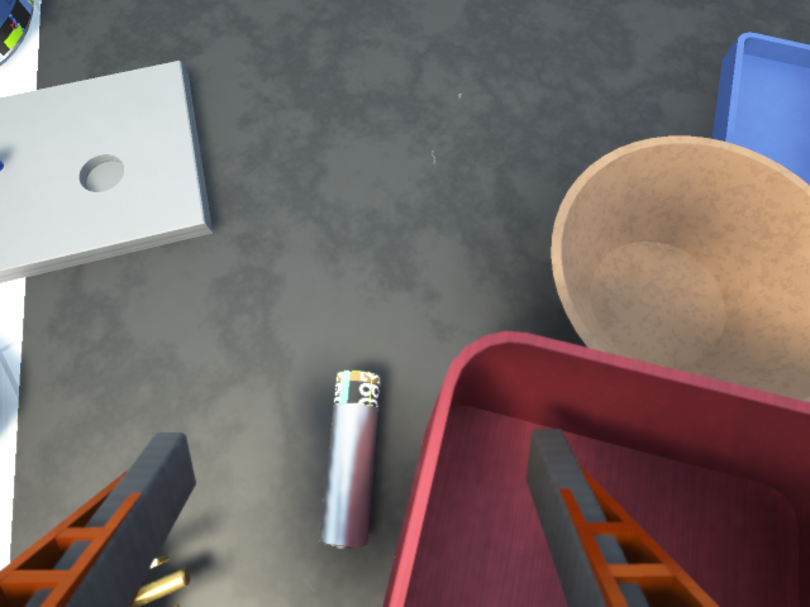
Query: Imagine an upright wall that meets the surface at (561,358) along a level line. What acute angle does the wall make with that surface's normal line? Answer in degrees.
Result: About 89°
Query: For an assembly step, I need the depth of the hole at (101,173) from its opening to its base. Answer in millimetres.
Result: About 4 mm
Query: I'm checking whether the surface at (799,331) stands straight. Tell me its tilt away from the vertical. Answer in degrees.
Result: About 32°
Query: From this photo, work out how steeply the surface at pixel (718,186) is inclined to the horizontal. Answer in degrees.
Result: About 58°
